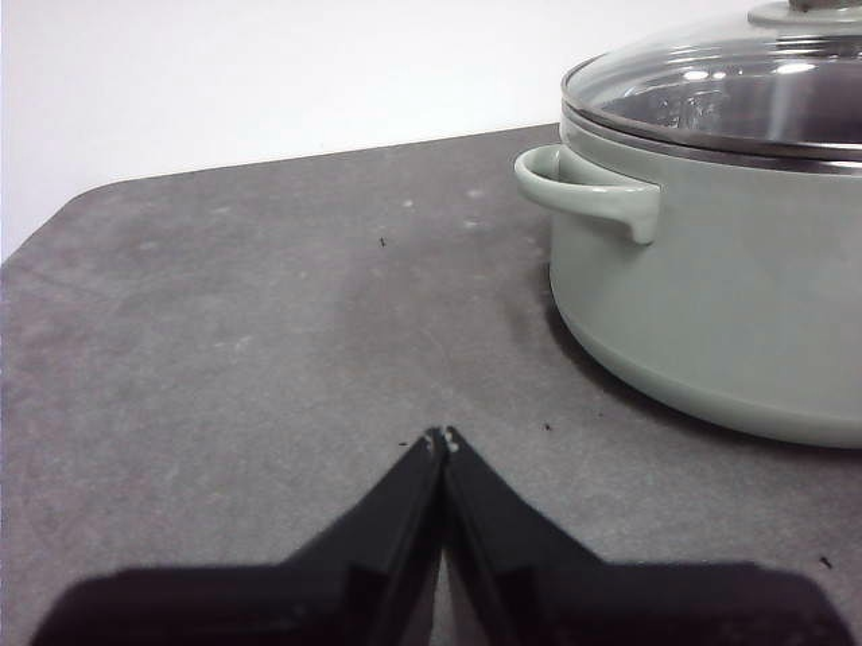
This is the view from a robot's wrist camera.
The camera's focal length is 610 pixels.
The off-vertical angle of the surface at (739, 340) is 0 degrees.
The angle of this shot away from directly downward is 58 degrees.
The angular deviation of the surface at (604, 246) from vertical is 5 degrees.
